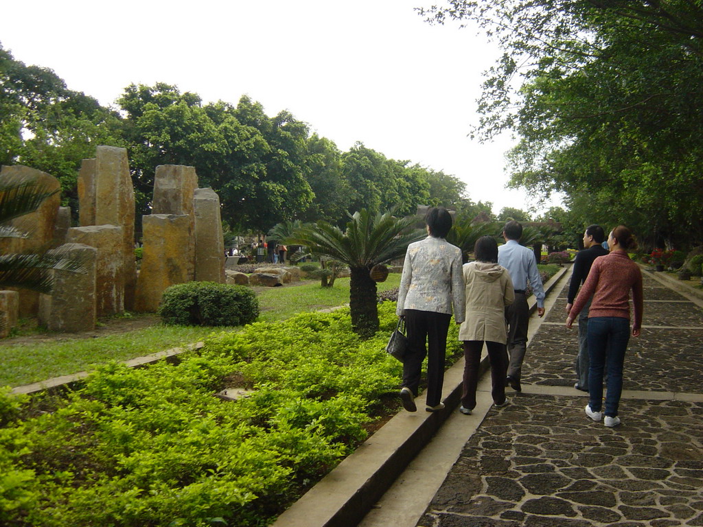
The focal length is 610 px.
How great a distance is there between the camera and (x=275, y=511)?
3500 millimetres

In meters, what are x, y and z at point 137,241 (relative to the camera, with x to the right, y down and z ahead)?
(-13.42, -1.36, 38.22)

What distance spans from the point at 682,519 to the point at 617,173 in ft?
57.7

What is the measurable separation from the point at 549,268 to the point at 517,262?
29.2 m

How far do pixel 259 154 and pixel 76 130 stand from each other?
9.44 m

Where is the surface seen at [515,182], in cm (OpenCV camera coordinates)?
(1044, -514, 3884)

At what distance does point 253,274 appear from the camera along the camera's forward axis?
2244 cm

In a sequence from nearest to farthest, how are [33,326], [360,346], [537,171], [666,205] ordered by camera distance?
[360,346] < [33,326] < [666,205] < [537,171]

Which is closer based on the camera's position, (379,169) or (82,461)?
(82,461)

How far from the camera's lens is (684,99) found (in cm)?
965

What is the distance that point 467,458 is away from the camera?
15.7 feet

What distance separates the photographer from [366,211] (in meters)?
10.2

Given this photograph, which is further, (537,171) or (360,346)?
(537,171)

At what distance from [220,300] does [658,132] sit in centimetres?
876

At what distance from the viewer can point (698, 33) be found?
9.52m

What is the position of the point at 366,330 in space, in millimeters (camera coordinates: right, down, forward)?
(235, 1067, 9711)

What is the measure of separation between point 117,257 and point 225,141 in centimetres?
2142

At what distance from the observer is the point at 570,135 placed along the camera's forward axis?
13.6m

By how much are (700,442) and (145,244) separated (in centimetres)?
1037

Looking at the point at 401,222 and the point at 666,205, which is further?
the point at 666,205

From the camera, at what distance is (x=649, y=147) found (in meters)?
12.8

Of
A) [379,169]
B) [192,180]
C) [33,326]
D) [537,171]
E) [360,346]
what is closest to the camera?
[360,346]

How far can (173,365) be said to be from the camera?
7.13 meters
